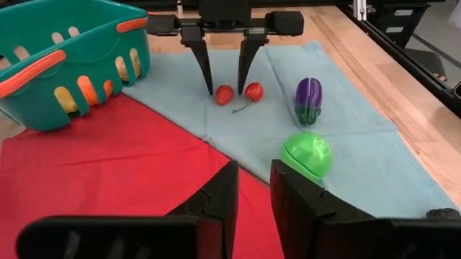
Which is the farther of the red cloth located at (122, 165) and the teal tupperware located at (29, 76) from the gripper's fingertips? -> The teal tupperware
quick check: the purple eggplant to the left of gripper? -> No
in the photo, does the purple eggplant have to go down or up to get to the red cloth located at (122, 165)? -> Down
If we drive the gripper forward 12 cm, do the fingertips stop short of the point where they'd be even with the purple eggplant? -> Yes
